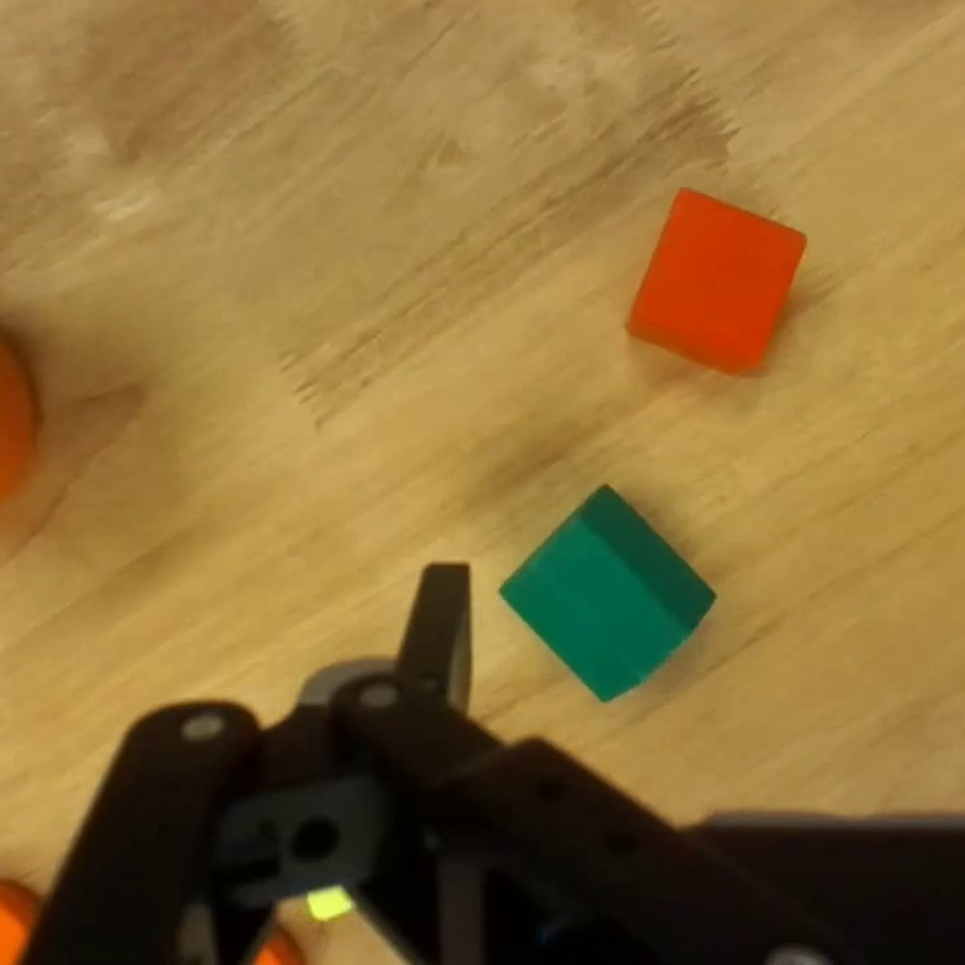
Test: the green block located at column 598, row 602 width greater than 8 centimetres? no
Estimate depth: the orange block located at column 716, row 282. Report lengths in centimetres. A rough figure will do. 23 centimetres
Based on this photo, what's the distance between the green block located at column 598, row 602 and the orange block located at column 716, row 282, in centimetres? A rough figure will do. 8 centimetres
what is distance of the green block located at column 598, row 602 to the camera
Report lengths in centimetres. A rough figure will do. 22 centimetres
